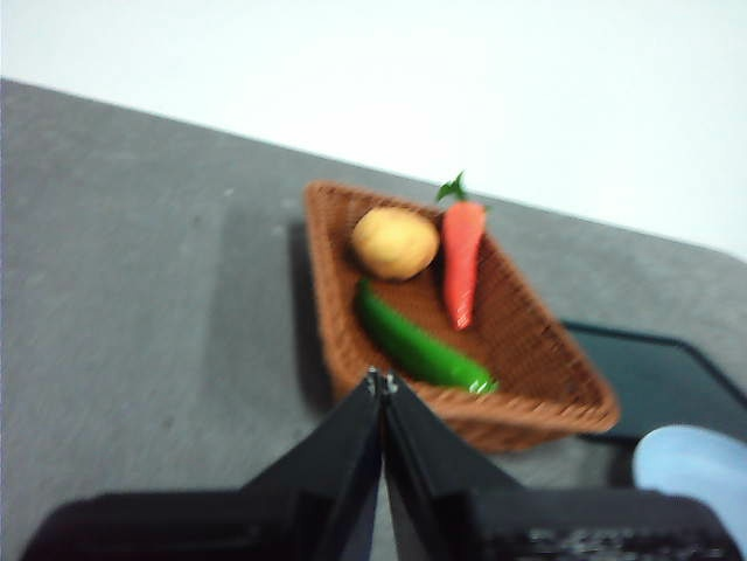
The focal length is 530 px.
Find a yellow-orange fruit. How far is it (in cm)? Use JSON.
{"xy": [397, 241], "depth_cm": 45.3}
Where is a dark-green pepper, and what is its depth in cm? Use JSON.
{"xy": [420, 347], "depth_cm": 36.7}
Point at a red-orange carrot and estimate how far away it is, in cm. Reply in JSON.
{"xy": [462, 260], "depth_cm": 48.5}
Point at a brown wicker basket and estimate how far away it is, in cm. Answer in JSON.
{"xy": [549, 372], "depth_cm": 38.6}
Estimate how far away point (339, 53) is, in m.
0.695
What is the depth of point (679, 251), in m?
0.976
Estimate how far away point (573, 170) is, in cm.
88.4
